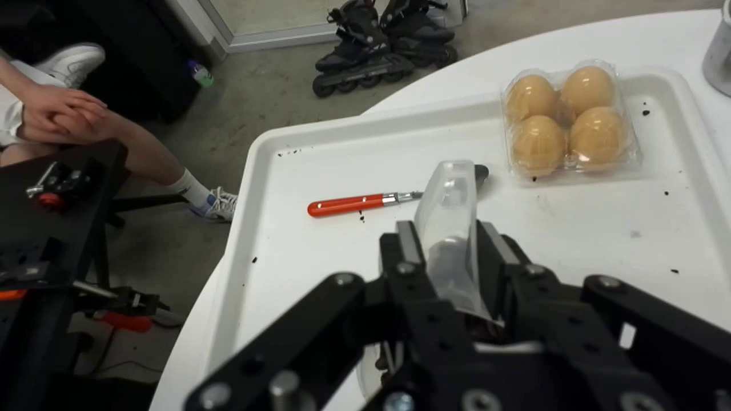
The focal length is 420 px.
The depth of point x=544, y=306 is 0.104 metres.
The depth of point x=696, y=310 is 0.307 metres.
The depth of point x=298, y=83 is 1.791 metres.
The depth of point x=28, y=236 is 0.461 metres.
